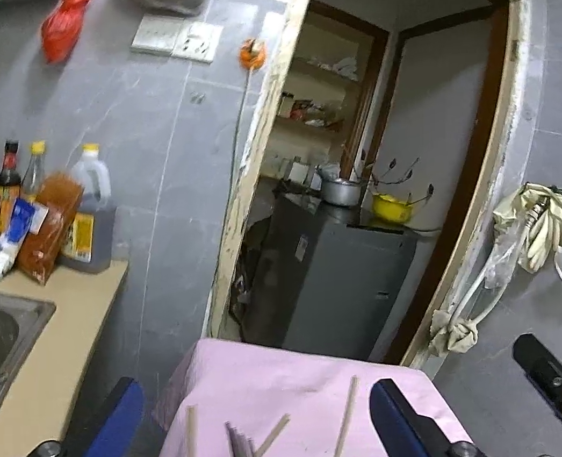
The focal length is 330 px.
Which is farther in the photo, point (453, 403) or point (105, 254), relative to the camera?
point (453, 403)

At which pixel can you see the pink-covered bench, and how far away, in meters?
(294, 380), 0.453 meters

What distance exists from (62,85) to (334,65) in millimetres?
1705

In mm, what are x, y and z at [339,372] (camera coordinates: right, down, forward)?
(100, 234, 506)

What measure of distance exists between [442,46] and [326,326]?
152.1 cm

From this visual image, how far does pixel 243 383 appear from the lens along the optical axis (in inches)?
16.31

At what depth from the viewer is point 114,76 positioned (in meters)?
0.567

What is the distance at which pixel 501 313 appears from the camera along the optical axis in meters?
0.847

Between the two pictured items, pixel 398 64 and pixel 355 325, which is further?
pixel 398 64

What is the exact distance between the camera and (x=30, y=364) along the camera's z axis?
305 mm

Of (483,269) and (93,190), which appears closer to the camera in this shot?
(93,190)

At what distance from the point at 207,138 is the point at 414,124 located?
1.285m

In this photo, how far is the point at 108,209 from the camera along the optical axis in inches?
22.58

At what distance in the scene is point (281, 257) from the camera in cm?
145.1

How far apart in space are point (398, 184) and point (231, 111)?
1185 mm

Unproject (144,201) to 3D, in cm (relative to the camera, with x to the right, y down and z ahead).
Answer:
(-28.4, -6.4, 65.9)

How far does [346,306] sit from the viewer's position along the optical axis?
131.3cm

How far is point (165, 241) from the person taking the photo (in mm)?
695
